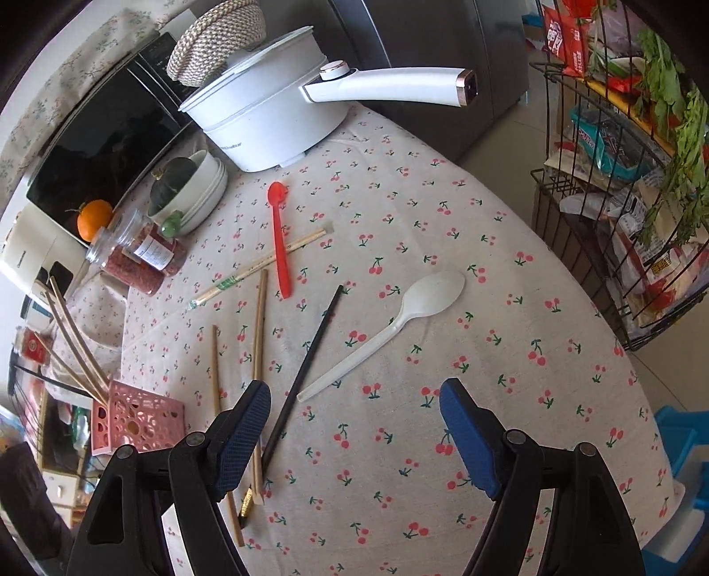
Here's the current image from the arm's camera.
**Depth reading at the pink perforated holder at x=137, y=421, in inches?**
7.3 inches

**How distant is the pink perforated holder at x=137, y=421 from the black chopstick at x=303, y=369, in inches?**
7.2 inches

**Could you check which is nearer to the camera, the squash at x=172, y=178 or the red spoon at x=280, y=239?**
the red spoon

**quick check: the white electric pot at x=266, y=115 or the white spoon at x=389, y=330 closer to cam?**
the white spoon

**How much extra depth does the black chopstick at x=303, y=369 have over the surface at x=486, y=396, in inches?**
2.3 inches

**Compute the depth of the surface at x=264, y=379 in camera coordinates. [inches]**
9.0 inches

